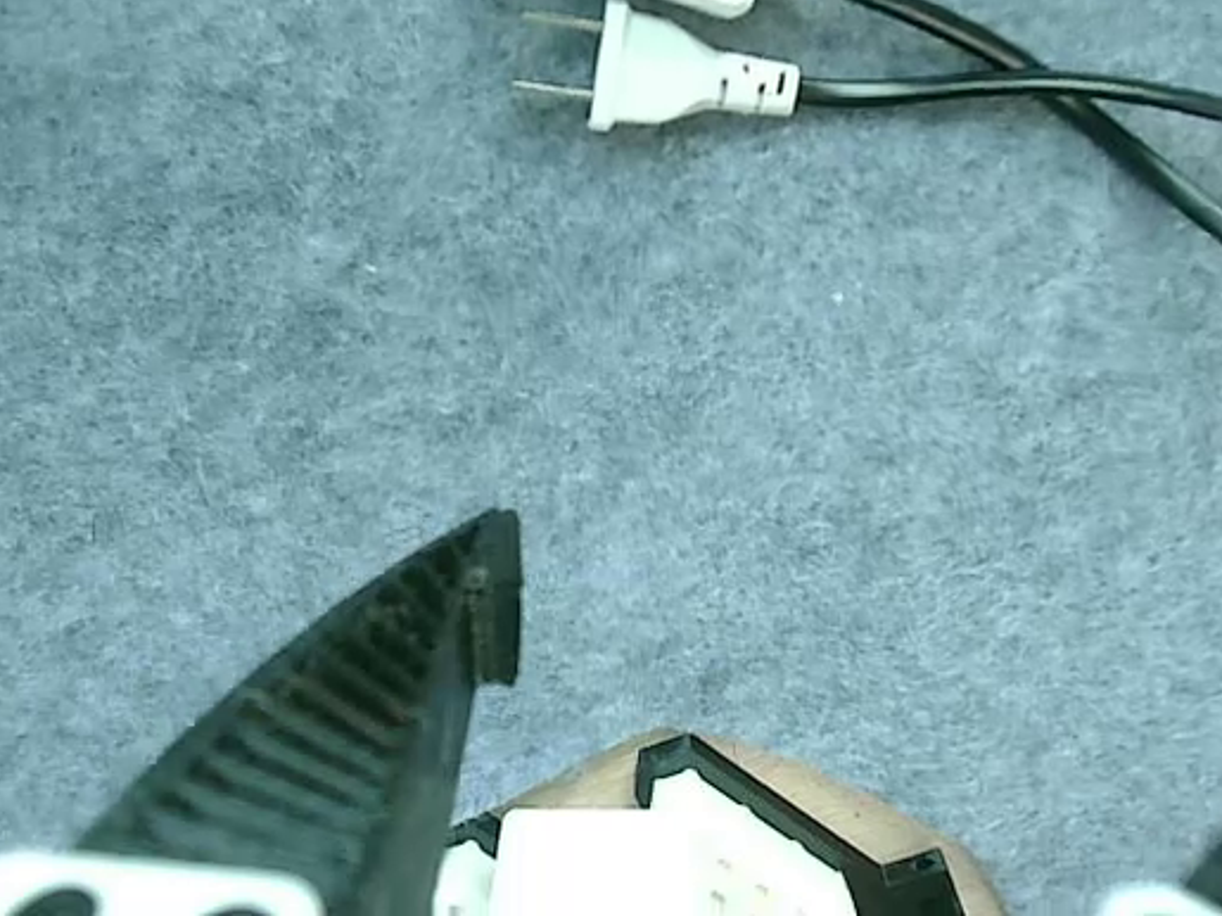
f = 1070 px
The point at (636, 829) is 2.6 cm above the table.
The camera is 21.2 cm above the table.
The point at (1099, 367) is 0.0 cm above the table.
